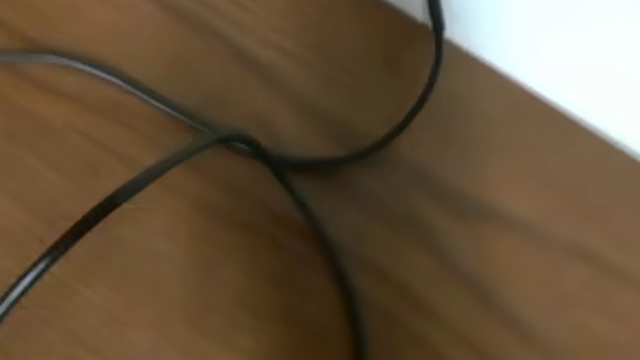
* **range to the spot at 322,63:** 15 inches
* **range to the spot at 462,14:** 15 inches
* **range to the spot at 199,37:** 14 inches
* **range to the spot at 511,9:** 14 inches
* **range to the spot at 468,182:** 15 inches
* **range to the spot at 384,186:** 14 inches
